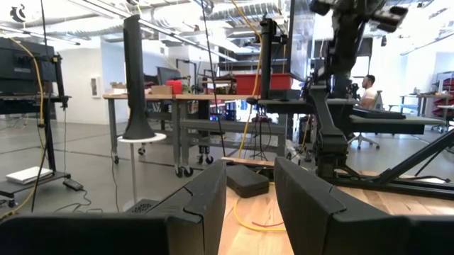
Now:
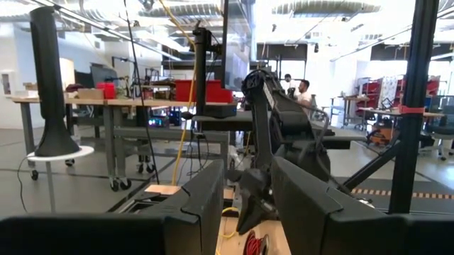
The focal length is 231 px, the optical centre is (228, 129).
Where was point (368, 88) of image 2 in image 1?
[451, 84]
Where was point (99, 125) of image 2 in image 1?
[166, 119]
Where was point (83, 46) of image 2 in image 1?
[151, 52]
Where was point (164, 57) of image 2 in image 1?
[220, 58]
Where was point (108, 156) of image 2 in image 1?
[174, 145]
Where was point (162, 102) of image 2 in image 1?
[224, 96]
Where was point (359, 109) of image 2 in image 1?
[438, 108]
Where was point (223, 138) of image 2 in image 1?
[280, 131]
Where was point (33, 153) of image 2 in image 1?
[121, 136]
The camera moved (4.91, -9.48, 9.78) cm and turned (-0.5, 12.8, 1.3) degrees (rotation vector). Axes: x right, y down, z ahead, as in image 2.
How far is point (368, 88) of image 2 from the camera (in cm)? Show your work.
In image 1: (451, 84)
Lens distortion: small
Without the rotation = (451, 84) rotated by (0.5, -12.8, -1.3) degrees = (367, 85)
Disparity in y = 85 - 88 = -3 px, too small to triangulate
Estimated depth ≈ 539.2 cm
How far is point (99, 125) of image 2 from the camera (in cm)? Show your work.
In image 1: (166, 119)
Lens distortion: small
Without the rotation = (166, 119) rotated by (0.5, -12.8, -1.3) degrees = (106, 118)
Disparity in x = 106 - 99 = 7 px, too small to triangulate
Estimated depth ≈ 312.8 cm
